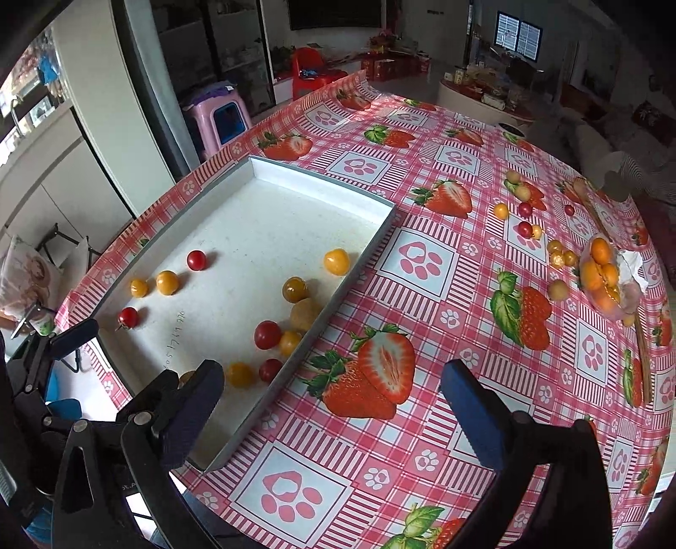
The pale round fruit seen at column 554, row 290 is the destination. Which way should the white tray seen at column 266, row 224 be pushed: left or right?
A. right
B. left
A.
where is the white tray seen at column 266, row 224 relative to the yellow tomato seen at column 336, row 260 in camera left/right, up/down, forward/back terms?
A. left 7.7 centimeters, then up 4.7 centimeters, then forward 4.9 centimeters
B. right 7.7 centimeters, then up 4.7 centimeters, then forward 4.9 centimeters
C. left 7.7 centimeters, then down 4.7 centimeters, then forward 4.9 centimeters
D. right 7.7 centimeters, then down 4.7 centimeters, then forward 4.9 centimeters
A.
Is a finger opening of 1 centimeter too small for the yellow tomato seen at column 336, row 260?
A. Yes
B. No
A.
